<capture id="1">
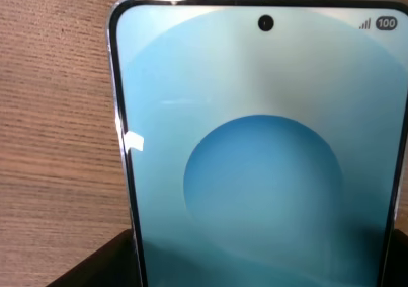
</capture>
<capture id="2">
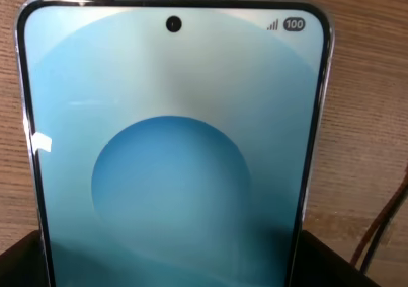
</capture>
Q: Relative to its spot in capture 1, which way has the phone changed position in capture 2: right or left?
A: Left
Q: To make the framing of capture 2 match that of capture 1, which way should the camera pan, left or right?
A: Left
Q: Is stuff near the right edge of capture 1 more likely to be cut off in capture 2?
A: No
